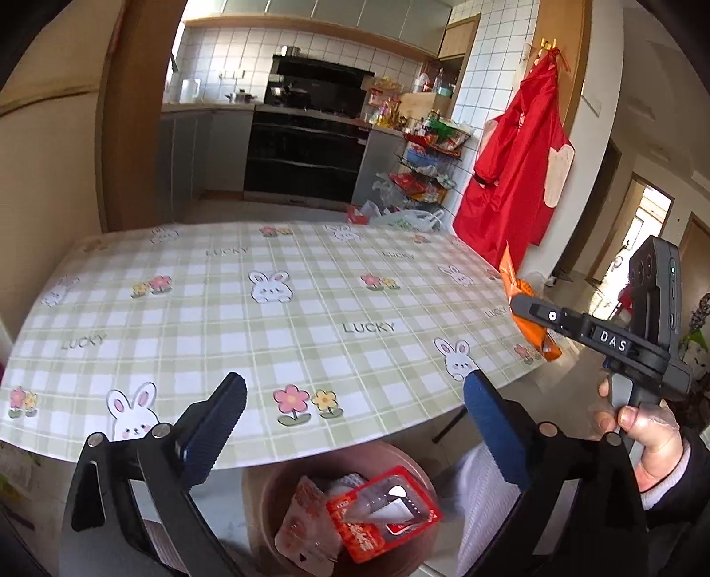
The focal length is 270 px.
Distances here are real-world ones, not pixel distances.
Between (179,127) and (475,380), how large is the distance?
63.24 inches

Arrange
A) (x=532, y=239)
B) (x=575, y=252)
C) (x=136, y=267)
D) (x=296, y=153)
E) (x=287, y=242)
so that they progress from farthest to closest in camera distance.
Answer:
(x=575, y=252) > (x=296, y=153) > (x=532, y=239) > (x=287, y=242) > (x=136, y=267)

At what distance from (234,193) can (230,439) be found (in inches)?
83.93

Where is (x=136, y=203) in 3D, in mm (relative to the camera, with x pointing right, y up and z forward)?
(-744, 315, 681)

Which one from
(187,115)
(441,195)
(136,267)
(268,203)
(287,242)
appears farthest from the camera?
(268,203)

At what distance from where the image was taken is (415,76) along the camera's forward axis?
199.8 centimetres

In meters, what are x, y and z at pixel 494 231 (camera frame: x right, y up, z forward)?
(0.555, 0.250, 0.953)

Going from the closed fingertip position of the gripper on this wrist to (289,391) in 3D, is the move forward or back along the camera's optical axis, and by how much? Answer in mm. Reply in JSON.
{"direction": "forward", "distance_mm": 177}

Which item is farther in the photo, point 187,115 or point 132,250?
point 187,115

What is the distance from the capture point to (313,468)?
1.299 feet

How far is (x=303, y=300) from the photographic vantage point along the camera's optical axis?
451 mm

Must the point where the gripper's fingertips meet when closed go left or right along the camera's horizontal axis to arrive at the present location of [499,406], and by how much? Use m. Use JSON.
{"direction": "right", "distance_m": 0.052}

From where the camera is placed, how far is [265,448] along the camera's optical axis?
0.242m

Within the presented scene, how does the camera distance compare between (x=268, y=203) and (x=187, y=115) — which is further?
(x=268, y=203)

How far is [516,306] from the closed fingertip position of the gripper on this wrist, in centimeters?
14.7

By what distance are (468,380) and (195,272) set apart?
0.476m

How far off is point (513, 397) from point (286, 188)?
2090mm

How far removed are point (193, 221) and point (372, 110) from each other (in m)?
1.828

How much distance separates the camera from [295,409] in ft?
0.952

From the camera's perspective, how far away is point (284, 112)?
5.368 ft

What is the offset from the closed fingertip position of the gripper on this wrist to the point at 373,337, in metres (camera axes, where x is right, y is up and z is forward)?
(0.032, -0.032, 0.289)

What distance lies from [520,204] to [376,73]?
211.8cm

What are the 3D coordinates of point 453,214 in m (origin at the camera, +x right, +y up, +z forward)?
(0.638, 0.510, 1.598)

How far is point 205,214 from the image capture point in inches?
64.61

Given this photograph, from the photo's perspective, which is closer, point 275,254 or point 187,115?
point 275,254

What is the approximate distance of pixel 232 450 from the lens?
0.228 meters

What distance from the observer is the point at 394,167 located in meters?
2.011
